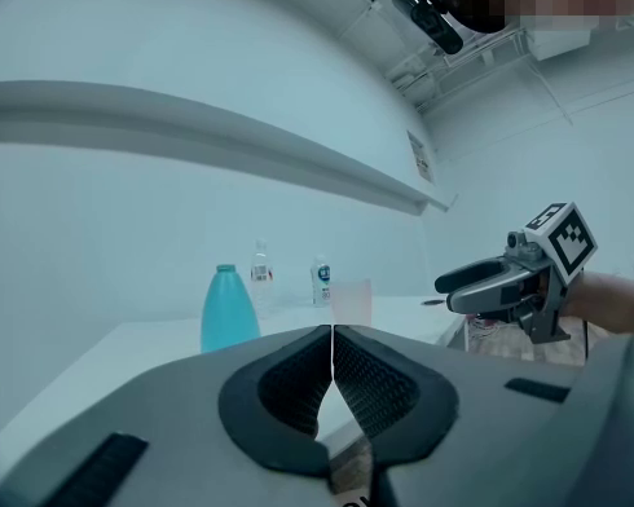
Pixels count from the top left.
[request] Tell which is farther away: the point at (x=450, y=299) or the point at (x=361, y=106). Answer in a sentence.
[reply] From the camera's viewpoint, the farther of the point at (x=450, y=299) and the point at (x=361, y=106) is the point at (x=361, y=106).
[request] What's the range from the camera to the point at (x=413, y=325)? I need it in meters. Answer in a sentence.
[reply] The camera depth at the point at (x=413, y=325) is 0.345 meters.
[request] Estimate how far from the lens the point at (x=348, y=347) is. I need it in meters. Answer in a sentence.
[reply] The point at (x=348, y=347) is at a depth of 0.096 meters.
[request] Does the point at (x=360, y=137) sit beyond the 0.64 meters mark from the camera? Reply YES or NO.
[reply] YES
[request] Tell me the distance between the point at (x=348, y=347) and the point at (x=360, y=137). I need it in meters. Answer in a sentence.
[reply] From the point at (x=348, y=347) to the point at (x=360, y=137) it is 1.314 meters.
[request] Taking 0.7 meters as the threshold, is the point at (x=377, y=214) beyond it from the camera? Reply YES or NO.
[reply] YES
